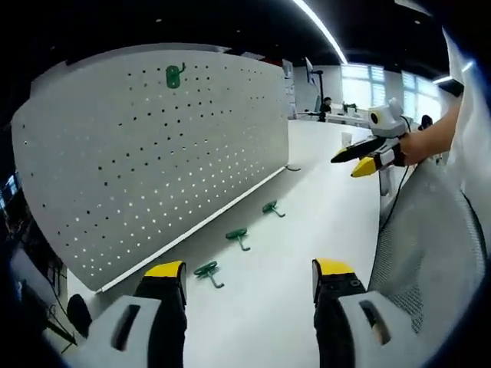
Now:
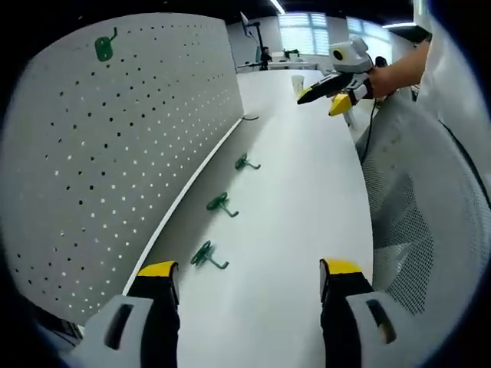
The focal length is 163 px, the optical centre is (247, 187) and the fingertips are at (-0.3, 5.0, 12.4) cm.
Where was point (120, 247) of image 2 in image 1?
[132, 244]
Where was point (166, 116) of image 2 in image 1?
[215, 149]
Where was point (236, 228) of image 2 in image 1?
[244, 261]
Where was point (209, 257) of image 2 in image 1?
[210, 275]
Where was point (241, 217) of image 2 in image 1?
[251, 253]
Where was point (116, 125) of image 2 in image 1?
[171, 145]
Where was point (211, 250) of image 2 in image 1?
[215, 270]
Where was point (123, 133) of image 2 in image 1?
[175, 152]
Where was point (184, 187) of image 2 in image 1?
[211, 215]
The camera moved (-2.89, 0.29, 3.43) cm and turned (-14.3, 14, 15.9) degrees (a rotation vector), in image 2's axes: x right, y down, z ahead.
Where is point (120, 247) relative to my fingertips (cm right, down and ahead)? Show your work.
In image 1: (132, 244)
Lens distortion: too large to triangulate
Depth ≈ 18.0 cm
Right of the camera ≈ -19.5 cm
Down from the camera ≈ 9.2 cm
Offset = (right, down, depth) − fingertips = (-19.5, 9.2, 18.0) − (-0.3, 5.0, 12.4) = (-19.2, 4.2, 5.6) cm
Between the fingers? no
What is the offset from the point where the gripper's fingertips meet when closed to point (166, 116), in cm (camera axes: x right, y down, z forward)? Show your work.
In image 1: (215, 149)
Lens distortion: too large to triangulate
Depth ≈ 24.2 cm
Right of the camera ≈ -14.3 cm
Down from the camera ≈ -12.6 cm
Offset = (right, down, depth) − fingertips = (-14.3, -12.6, 24.2) − (-0.3, 5.0, 12.4) = (-14.0, -17.6, 11.8) cm
Between the fingers? no
